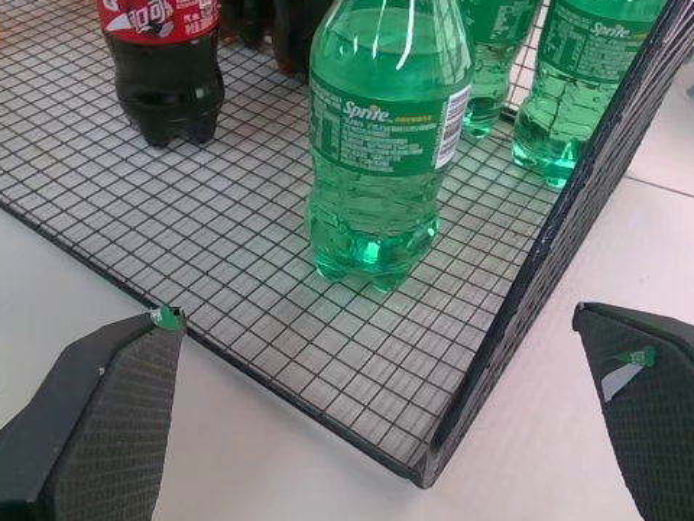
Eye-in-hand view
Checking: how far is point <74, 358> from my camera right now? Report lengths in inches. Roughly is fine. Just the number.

3

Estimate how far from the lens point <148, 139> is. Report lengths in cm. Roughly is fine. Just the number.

34

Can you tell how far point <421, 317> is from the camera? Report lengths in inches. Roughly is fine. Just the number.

11

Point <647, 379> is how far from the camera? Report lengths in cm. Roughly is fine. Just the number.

8

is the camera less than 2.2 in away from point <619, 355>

No

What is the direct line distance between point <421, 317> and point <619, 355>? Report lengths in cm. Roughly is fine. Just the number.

19

